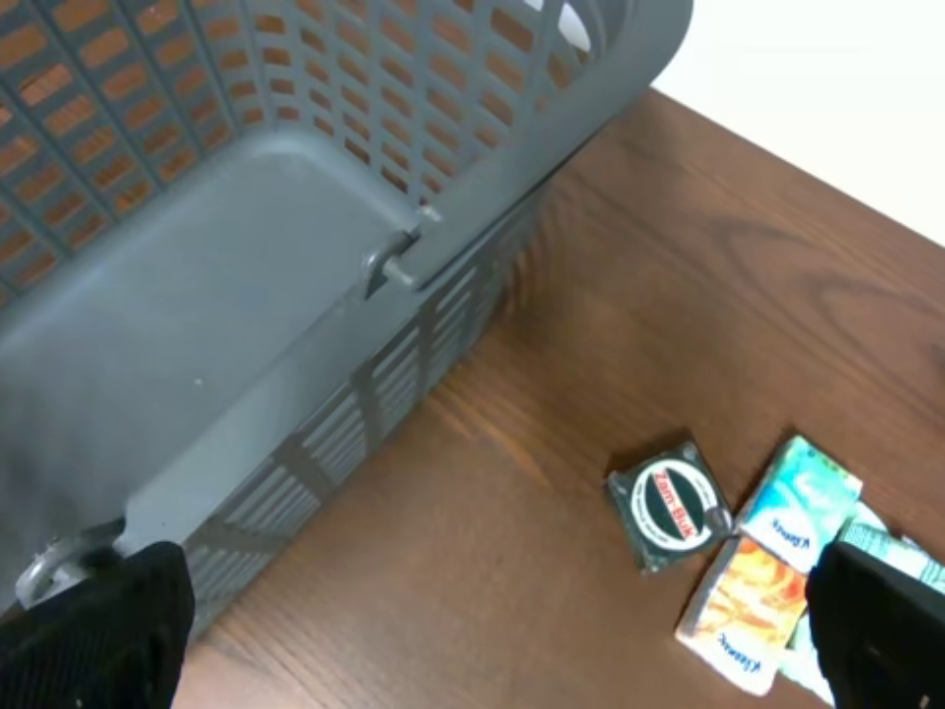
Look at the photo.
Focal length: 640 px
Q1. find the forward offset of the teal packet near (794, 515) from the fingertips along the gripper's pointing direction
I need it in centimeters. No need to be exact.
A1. around 24 cm

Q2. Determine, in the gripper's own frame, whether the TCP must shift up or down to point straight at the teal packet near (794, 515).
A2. down

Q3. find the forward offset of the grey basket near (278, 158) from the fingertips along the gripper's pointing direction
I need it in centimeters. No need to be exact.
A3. around 41 cm

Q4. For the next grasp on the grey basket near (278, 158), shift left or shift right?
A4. left

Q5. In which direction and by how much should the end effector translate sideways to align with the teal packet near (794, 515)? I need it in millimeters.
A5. 187 mm to the right

